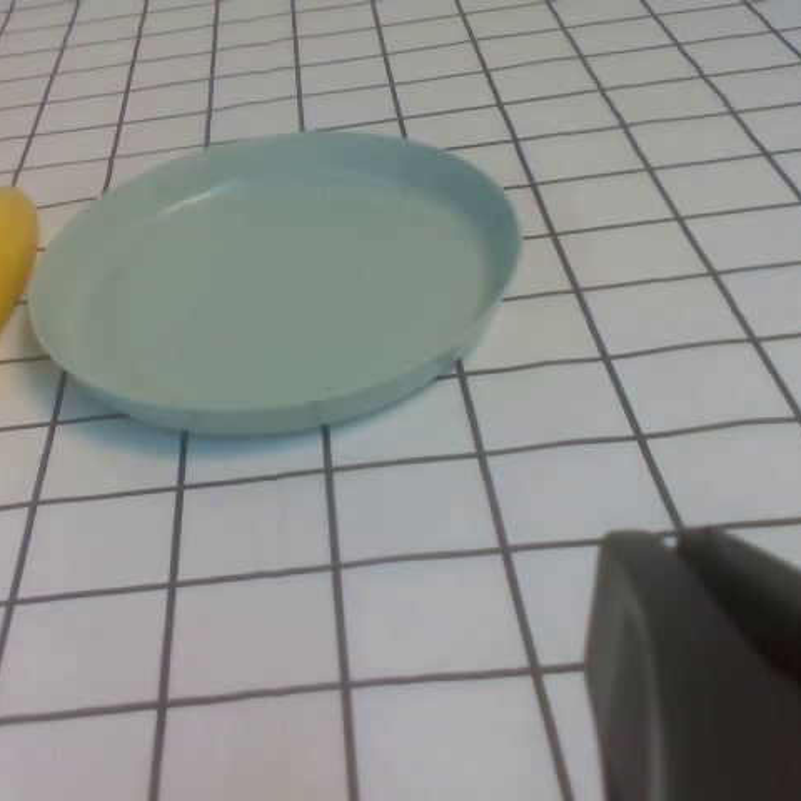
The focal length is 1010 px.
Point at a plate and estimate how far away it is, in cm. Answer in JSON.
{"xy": [269, 284], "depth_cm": 40.2}
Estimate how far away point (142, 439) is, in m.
0.346
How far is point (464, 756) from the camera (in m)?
0.244
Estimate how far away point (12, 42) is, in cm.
65.6
